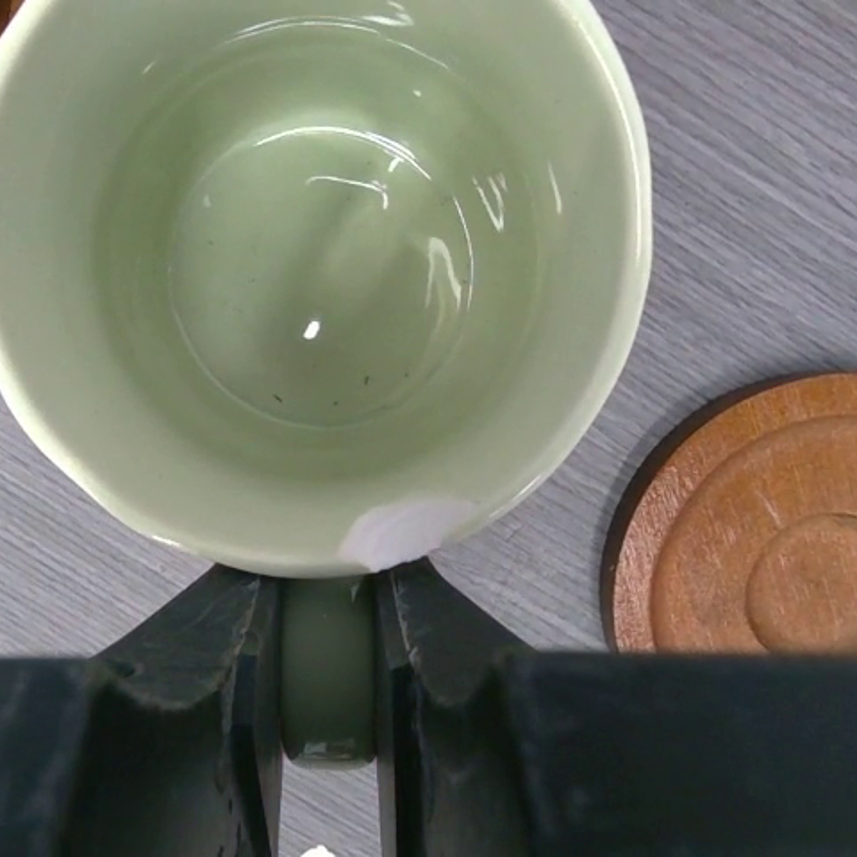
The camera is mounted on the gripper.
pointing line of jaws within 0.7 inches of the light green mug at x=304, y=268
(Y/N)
N
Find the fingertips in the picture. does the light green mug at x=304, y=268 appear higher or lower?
higher
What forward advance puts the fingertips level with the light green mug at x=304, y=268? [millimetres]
29
